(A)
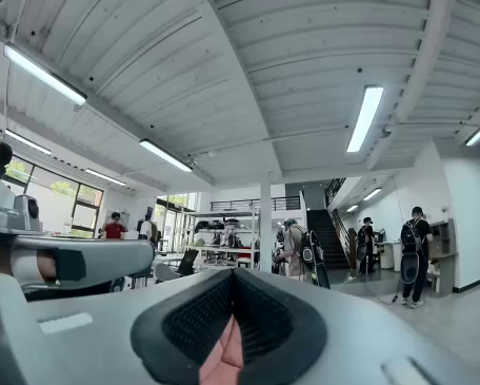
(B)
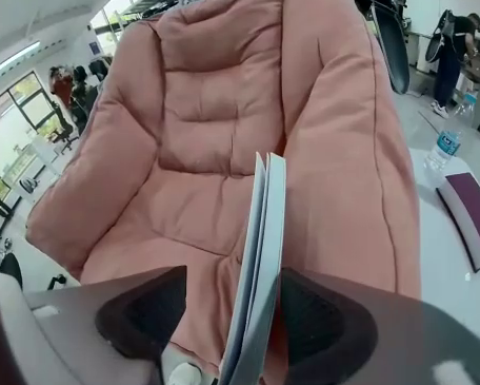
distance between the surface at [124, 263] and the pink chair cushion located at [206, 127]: 0.36 meters
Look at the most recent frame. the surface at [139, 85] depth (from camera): 0.34 meters
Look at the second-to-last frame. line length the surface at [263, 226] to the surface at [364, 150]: 2.64 meters
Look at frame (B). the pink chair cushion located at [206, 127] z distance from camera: 0.40 meters
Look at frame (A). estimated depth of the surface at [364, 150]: 2.66 meters
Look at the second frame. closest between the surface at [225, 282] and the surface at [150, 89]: the surface at [225, 282]
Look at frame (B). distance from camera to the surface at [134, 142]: 0.36 meters
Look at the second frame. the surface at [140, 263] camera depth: 0.25 meters
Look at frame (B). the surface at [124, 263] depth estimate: 0.25 meters
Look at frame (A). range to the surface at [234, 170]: 3.72 meters
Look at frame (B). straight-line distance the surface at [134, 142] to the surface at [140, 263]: 0.30 meters
